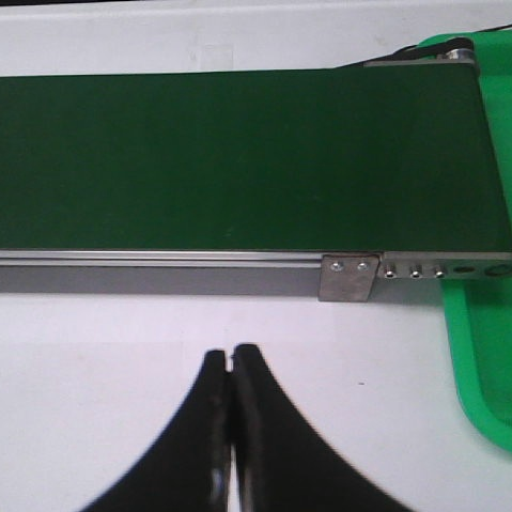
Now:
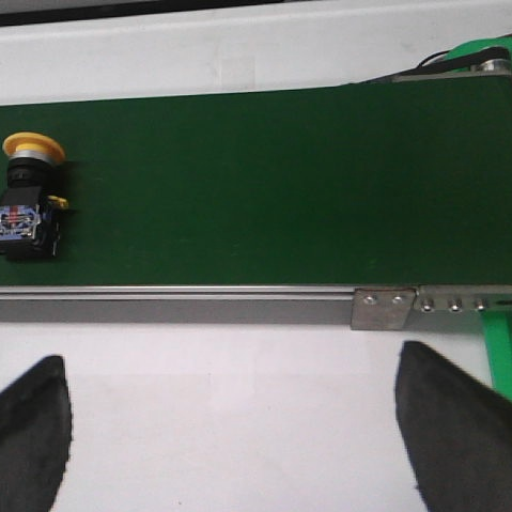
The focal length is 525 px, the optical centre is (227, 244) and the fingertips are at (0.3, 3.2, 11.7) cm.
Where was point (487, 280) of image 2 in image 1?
[446, 247]
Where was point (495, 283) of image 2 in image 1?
[453, 250]
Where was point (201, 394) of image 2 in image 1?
[173, 361]
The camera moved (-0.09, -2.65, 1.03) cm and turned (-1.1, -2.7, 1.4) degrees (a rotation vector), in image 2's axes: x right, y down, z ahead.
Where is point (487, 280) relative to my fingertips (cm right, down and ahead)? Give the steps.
In image 1: (446, 247)
Lens distortion: small
With the camera's turn undone = (446, 247) rotated by (1.1, 2.7, -1.4) degrees = (476, 231)
Parallax in y = 231 - 280 = -49 px
Pixels from centre = 231 - 244 = -13 px
Depth = (focal length * move down - pixels from centre * move ahead) / parallax = (525 * (-2.65) - (-13) * 1.03) / (-49) = (-1391.25 - (-13.39)) / (-49) = -1377.86 / (-49) = 28.1 cm
Right of the camera ≈ 13.8 cm
Down from the camera ≈ 1.9 cm
From the fingertips = (right, down, depth) - fingertips = (13.8, 1.9, 28.1) - (0.3, 3.2, 11.7) = (13.5, -1.3, 16.4) cm
Is that point where the fingertips would close? no
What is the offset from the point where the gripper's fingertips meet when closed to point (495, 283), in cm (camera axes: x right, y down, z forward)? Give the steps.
In image 1: (453, 250)
Lens distortion: small
With the camera's turn undone = (453, 250) rotated by (1.1, 2.7, -1.4) degrees = (483, 234)
Parallax in y = 234 - 283 = -49 px
Pixels from centre = 234 - 244 = -10 px
Depth = (focal length * move down - pixels from centre * move ahead) / parallax = (525 * (-2.65) - (-10) * 1.03) / (-49) = (-1391.25 - (-10.3)) / (-49) = -1380.95 / (-49) = 28.2 cm
Right of the camera ≈ 14.2 cm
Down from the camera ≈ 2.1 cm
From the fingertips = (right, down, depth) - fingertips = (14.2, 2.1, 28.2) - (0.3, 3.2, 11.7) = (13.9, -1.1, 16.5) cm
Is that point where the fingertips would close? no
